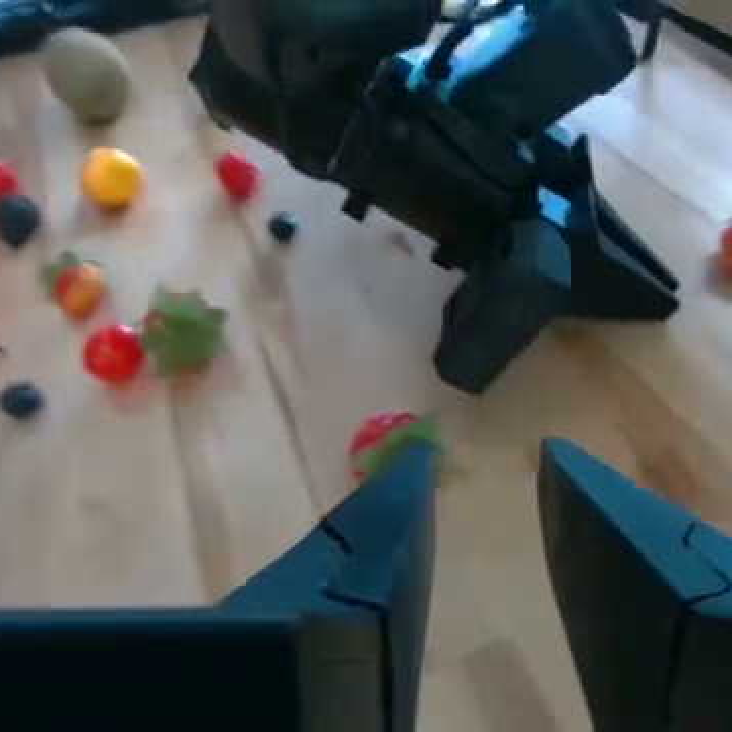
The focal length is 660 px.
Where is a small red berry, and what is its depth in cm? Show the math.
Position in the image: (234, 169)
Opposite edges: (224, 155), (253, 196)
Size in pixels = √((253 - 224)² + (196 - 155)²) = 50 px
True size ≈ 2.7 cm
Distance from the camera = focal length × true size / size in pixels = 660 × 2.7 / 50 = 35.6 cm
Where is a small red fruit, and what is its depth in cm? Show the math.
Position in the image: (112, 348)
Opposite edges: (113, 326), (113, 383)
Size in pixels = 383 - 326 = 57 px
True size ≈ 2.4 cm
Distance from the camera = focal length × true size / size in pixels = 660 × 2.4 / 57 = 27.8 cm
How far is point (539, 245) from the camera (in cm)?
21.9
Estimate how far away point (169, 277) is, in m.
0.33
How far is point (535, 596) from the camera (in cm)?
21.3
